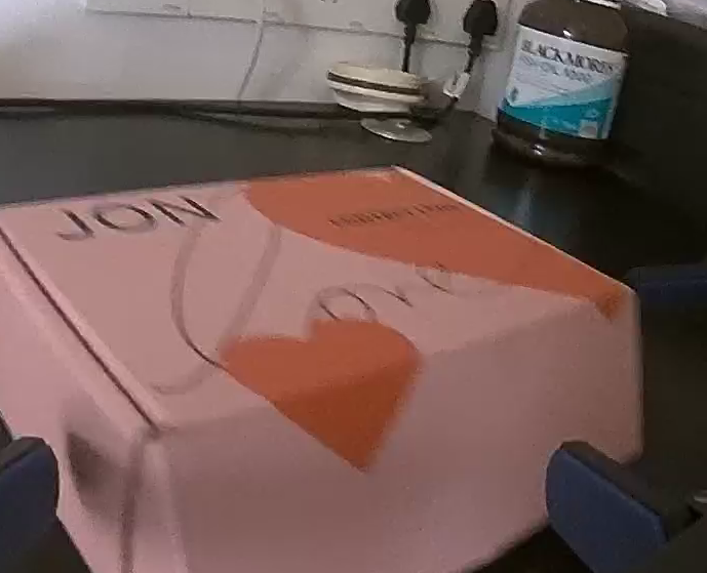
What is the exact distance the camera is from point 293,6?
61.6 centimetres

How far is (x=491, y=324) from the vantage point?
7.15 inches

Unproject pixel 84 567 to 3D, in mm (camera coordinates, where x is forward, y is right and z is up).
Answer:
(166, -63, -67)

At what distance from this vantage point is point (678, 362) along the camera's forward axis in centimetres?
33.4

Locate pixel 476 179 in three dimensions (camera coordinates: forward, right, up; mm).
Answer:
(535, 87, 75)

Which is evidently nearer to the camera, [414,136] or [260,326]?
[260,326]

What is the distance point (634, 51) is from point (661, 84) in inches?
1.57

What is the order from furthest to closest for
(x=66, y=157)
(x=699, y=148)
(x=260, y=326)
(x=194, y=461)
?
(x=699, y=148)
(x=66, y=157)
(x=260, y=326)
(x=194, y=461)

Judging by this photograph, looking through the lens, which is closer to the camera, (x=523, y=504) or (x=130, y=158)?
(x=523, y=504)

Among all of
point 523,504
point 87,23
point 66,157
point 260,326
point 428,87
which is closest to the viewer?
point 260,326

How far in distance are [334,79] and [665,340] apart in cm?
38.7

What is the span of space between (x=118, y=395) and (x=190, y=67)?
1.648ft

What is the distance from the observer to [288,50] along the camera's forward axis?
0.632 metres

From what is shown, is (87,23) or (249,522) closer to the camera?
(249,522)

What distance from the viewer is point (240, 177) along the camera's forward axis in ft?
1.473

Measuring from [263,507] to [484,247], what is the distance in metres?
0.119

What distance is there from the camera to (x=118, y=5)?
53.8cm

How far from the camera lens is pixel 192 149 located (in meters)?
0.482

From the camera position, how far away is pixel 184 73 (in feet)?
1.943

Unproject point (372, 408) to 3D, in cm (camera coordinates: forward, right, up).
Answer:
(15.2, 0.4, -2.4)

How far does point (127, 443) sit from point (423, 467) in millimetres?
64

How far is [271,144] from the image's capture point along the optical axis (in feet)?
1.715

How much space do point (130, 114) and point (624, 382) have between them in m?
0.425
